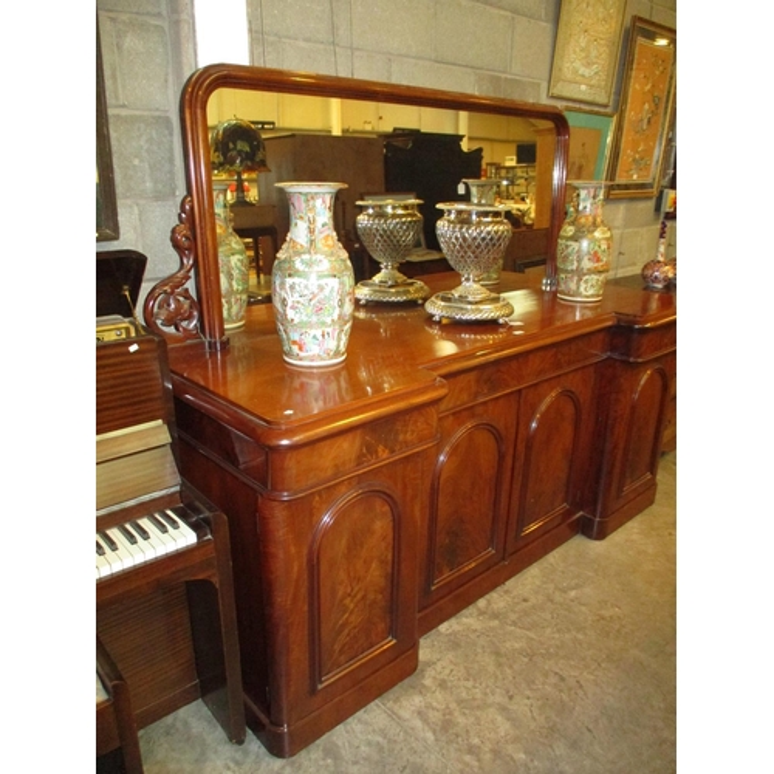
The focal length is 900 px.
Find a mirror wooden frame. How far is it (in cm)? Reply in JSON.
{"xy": [200, 198], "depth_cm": 306.7}
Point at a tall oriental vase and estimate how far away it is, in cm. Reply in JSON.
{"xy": [313, 280], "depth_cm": 287.5}
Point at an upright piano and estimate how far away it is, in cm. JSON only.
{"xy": [157, 561], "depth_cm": 258.9}
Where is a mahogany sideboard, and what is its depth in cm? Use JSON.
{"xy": [415, 477], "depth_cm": 305.8}
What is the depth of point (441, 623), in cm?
368.1
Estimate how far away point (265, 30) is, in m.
3.32
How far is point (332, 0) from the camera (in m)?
3.50
